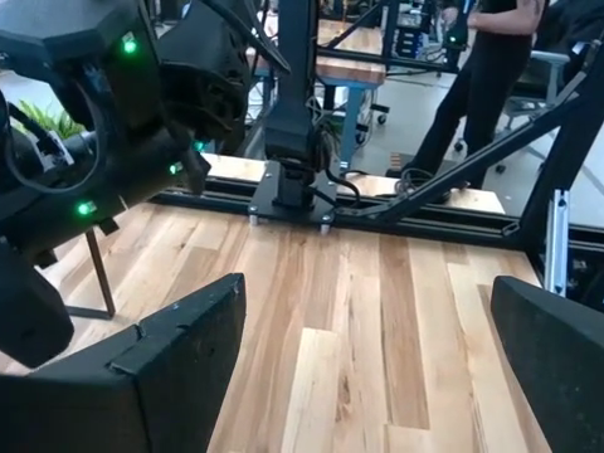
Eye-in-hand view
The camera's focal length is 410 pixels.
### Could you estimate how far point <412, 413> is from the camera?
37.7 cm

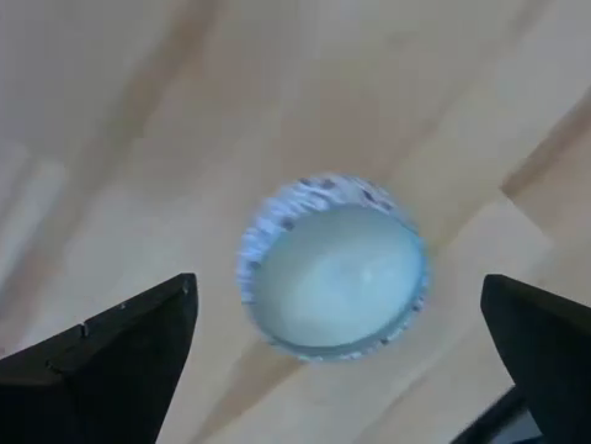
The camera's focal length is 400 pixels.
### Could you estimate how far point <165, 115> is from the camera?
13.0 cm

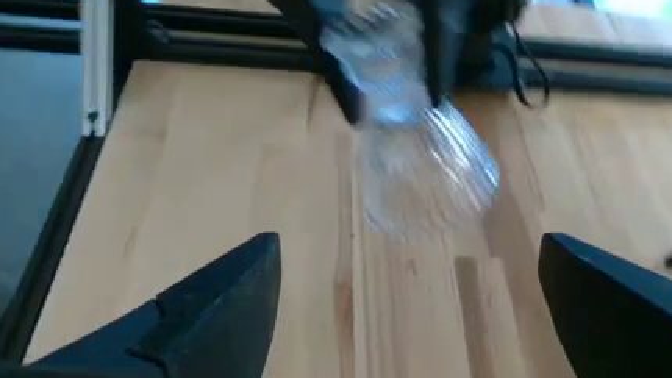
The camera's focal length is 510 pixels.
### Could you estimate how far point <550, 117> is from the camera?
54.7 cm

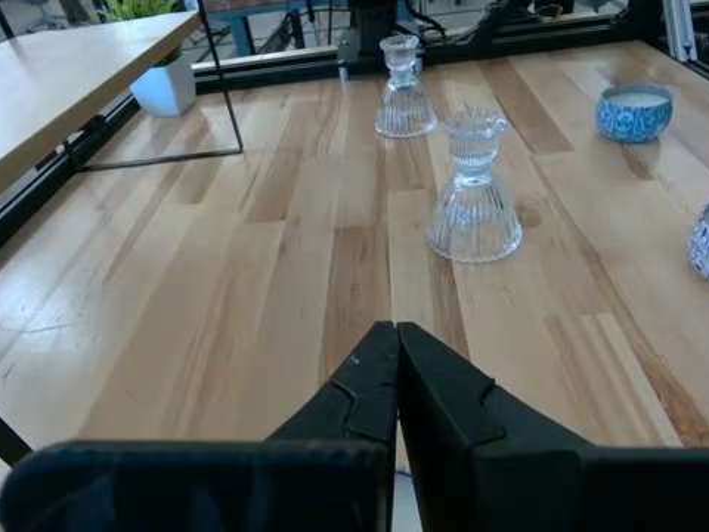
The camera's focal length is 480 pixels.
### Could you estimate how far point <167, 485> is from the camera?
3.5 cm

